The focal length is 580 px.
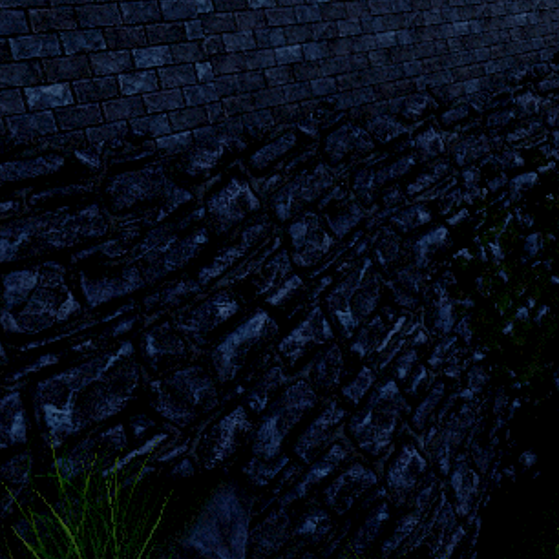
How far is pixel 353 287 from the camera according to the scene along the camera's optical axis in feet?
19.3

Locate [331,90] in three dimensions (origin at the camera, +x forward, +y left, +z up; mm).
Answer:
(6015, -553, 2014)

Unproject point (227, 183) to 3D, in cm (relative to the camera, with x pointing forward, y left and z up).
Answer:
(518, 47, 88)

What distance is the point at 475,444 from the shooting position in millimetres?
6639

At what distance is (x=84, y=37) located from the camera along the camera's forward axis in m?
4.40

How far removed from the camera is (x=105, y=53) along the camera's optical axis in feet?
14.8

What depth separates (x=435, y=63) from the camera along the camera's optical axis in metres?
7.03

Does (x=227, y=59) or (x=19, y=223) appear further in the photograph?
(x=227, y=59)

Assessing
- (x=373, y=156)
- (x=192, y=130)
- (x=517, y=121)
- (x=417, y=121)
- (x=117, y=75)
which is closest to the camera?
(x=117, y=75)

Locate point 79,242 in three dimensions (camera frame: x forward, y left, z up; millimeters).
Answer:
(4366, 1501, 295)

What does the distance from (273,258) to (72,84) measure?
89.6 inches

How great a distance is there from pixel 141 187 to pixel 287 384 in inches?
85.7

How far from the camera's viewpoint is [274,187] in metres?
5.46

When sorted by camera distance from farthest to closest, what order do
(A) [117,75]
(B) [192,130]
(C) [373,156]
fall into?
(C) [373,156], (B) [192,130], (A) [117,75]

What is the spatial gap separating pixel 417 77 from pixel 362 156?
1490mm

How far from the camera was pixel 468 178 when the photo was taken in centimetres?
716

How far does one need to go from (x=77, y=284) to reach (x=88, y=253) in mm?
243

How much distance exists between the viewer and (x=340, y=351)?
224 inches

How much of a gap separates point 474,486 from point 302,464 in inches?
88.3

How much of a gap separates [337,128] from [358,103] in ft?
1.56

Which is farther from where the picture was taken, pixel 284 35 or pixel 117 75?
pixel 284 35

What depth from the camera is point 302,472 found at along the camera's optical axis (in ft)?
17.6

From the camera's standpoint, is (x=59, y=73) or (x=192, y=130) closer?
(x=59, y=73)
